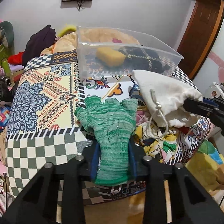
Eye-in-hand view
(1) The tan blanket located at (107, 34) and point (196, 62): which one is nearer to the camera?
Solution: tan blanket located at (107, 34)
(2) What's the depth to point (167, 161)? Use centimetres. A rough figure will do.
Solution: 13
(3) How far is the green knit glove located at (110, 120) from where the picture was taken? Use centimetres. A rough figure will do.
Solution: 11
